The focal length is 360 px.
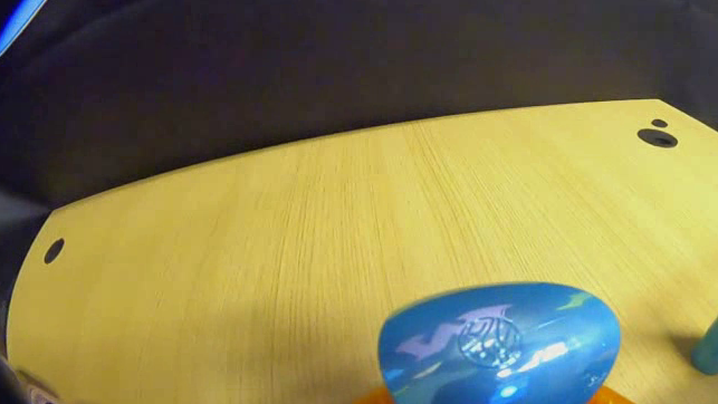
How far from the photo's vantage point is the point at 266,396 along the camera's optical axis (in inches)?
7.29

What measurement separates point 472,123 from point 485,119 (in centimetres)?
1.8

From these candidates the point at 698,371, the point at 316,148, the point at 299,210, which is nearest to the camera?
the point at 698,371

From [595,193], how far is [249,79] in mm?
381

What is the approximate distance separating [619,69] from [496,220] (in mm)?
358

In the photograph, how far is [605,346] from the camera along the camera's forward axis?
7.7 centimetres

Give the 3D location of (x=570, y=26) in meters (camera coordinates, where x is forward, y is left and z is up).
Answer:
(0.337, -0.232, 0.252)

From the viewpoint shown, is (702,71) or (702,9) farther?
(702,71)

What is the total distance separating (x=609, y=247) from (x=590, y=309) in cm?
17.7

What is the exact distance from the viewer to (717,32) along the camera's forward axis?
12.19 inches

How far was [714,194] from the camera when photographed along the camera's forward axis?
0.746 feet

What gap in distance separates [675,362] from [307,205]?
0.318 metres

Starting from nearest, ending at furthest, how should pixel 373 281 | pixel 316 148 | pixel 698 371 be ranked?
pixel 698 371
pixel 373 281
pixel 316 148

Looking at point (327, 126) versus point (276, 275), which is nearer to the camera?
point (276, 275)

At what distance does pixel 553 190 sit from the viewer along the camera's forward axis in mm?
285

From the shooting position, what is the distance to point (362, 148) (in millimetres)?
404

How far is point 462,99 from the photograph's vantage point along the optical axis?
0.418m

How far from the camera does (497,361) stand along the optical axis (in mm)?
77

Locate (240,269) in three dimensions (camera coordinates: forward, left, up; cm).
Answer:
(28.1, 10.1, -5.9)

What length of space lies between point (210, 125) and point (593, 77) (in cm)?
50.8

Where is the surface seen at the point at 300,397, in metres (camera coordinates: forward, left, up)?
(0.181, 0.046, -0.124)

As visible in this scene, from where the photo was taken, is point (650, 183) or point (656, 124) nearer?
point (650, 183)

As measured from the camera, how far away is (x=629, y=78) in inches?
15.48
